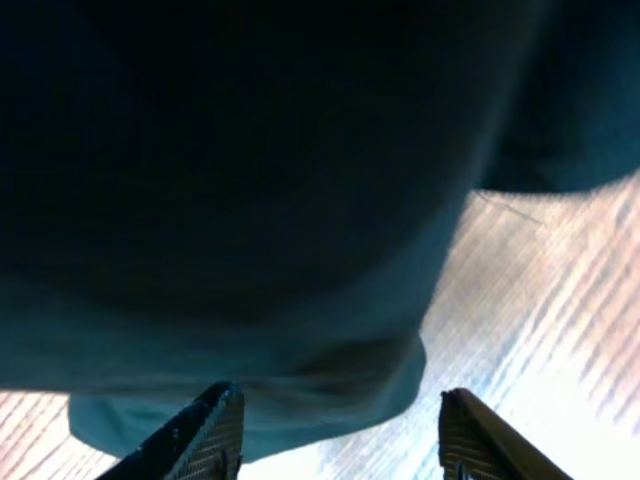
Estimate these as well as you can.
The point at 459,362 sits 10.3 inches from the camera.
The point at 555,361 sits 10.1 inches from the camera.
The point at 422,413 sits 10.2 inches from the camera.
The point at 637,384 sits 9.9 inches from the camera.
The point at 464,460 sits 3.2 inches from the camera.
The point at 389,438 sits 10.2 inches from the camera.
The range from the camera to the point at 525,340 is 10.3 inches.
